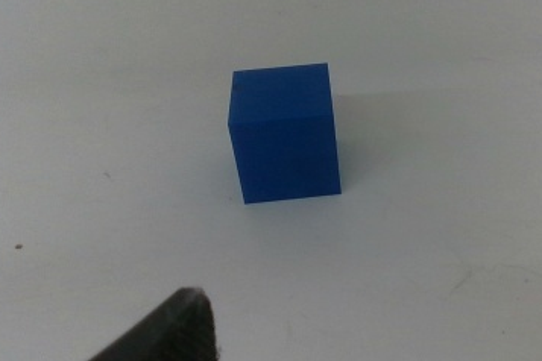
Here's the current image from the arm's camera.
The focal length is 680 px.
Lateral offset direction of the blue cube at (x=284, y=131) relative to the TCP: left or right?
left
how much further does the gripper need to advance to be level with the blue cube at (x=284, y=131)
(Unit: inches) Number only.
8.3
